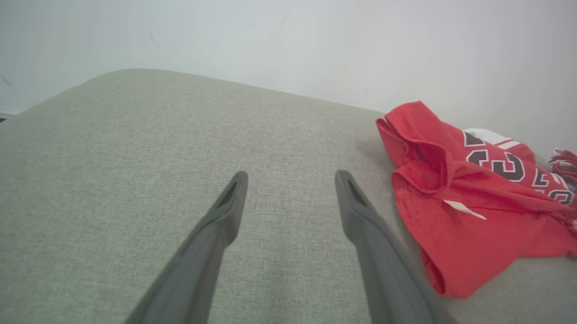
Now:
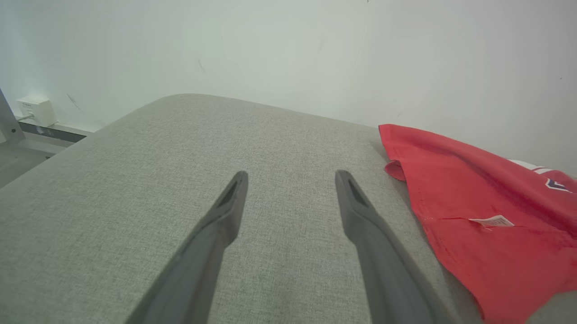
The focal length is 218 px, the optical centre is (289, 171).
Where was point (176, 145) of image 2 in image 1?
[113, 120]
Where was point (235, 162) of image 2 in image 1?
[181, 137]
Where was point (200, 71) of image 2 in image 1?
[151, 44]
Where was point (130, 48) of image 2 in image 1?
[68, 19]
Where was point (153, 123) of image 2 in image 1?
[89, 98]
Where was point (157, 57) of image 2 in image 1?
[99, 29]
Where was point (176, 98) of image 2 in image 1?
[120, 73]
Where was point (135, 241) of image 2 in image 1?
[56, 227]
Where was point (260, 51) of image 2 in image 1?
[216, 22]
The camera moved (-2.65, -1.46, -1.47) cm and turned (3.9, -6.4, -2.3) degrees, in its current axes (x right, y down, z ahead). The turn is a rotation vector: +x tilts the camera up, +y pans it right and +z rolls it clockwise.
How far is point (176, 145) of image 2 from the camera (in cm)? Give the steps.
In image 1: (113, 120)
Lens distortion: too large to triangulate
Estimated depth ≈ 29.2 cm
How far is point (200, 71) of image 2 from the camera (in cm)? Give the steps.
In image 1: (151, 44)
Lens distortion: too large to triangulate
Estimated depth ≈ 61.1 cm
